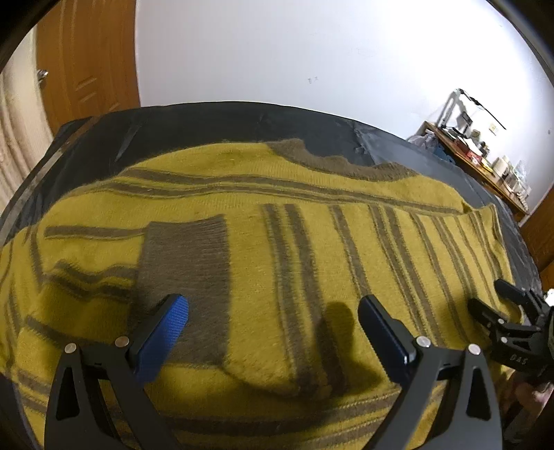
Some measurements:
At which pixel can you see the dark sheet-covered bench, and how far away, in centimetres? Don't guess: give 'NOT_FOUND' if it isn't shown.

(193,121), 25.0 centimeters

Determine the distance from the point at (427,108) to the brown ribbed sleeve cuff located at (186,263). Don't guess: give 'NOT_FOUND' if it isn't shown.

~184.1 centimeters

